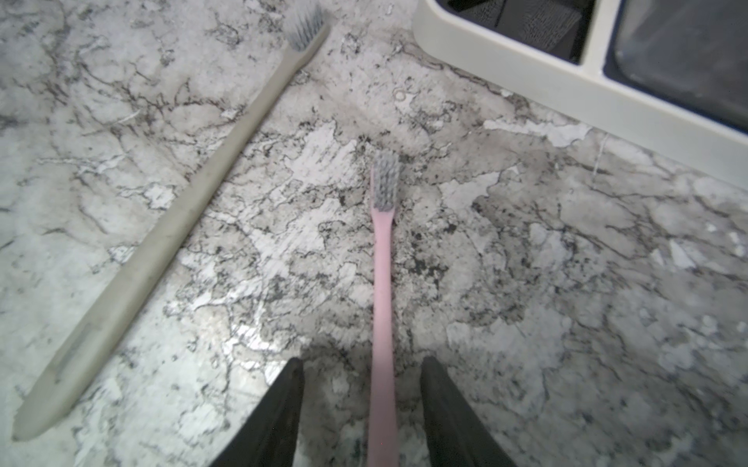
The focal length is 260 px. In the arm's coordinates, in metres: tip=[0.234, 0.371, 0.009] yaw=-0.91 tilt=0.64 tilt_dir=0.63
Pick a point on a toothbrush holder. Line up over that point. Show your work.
Toothbrush holder: at (526, 68)
Going straight down, the gripper lands at: (365, 376)
Error right in the image ≈ 0.061 m
Error up in the image ≈ 0.108 m
Image right, in the arm's axes = (cos(yaw), sin(yaw)) = (cos(-0.91), sin(-0.91)) = (0.614, -0.790)
Image up, in the arm's axes = (-sin(yaw), cos(yaw)) = (0.790, 0.614)
Move = error right × image right + error up × image up = 0.061 × (0.614, -0.790) + 0.108 × (0.790, 0.614) = (0.123, 0.018) m
New position = tip + move = (0.234, 0.371) + (0.123, 0.018) = (0.357, 0.389) m
Distance to move = √(0.123² + 0.018²) = 0.124 m
Lined up already (within 0.02 m)? 0.124 ≥ 0.02, so no
